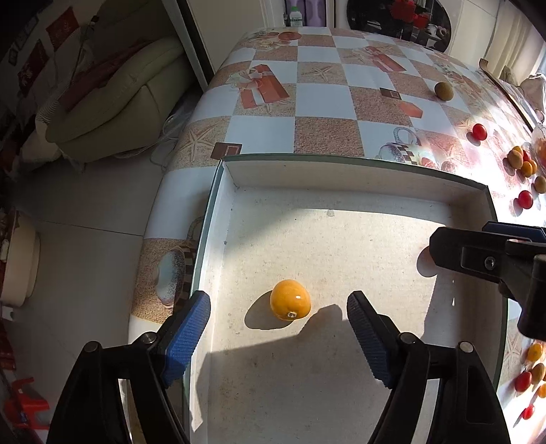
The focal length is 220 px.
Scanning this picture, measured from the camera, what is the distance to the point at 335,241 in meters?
0.144

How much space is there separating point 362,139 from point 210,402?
24.8 centimetres

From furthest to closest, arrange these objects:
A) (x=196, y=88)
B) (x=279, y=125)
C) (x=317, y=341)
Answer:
(x=196, y=88) → (x=279, y=125) → (x=317, y=341)

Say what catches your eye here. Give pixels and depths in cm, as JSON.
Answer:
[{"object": "shallow white box", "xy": [347, 173], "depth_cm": 14.2}, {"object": "orange fruit", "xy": [289, 300], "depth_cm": 11.3}, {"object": "beige sofa", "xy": [116, 99], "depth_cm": 59.0}]

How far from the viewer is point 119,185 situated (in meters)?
0.987

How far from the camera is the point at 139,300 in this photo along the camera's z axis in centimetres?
14.4

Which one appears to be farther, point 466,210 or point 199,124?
point 199,124

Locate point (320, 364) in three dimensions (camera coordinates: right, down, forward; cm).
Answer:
(2.9, 8.8, 11.4)

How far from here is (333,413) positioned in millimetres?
97

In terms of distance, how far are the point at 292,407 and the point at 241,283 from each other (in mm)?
92

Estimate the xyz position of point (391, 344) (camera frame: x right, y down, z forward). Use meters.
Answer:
(0.044, 0.045, 0.064)

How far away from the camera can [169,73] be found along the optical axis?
0.695 meters

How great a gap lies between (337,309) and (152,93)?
3.028 ft

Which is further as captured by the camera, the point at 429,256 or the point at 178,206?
the point at 178,206

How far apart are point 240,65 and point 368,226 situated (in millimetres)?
273

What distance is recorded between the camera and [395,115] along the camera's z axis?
0.189 metres

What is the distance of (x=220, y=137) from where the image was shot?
194mm

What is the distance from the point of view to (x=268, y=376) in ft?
0.375
